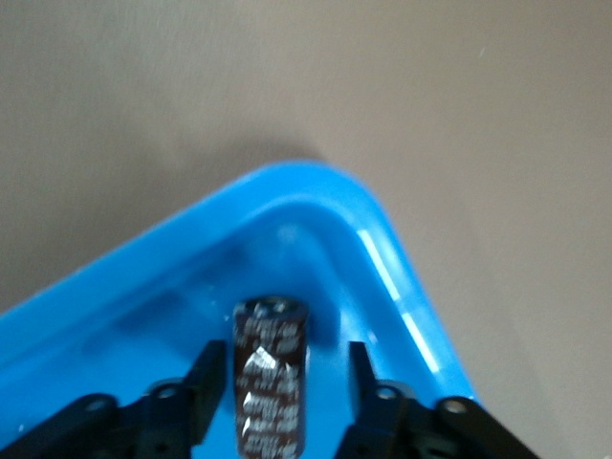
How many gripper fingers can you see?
I can see two gripper fingers.
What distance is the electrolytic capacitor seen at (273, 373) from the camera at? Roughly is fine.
About 5 inches.
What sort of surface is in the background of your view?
The background is a plain, smooth beige-grey surface.
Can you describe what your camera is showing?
A dark brown cylinder with pale printed text, which looks like a capacitor, sits between two black gripper fingers over a glossy blue plastic tray.
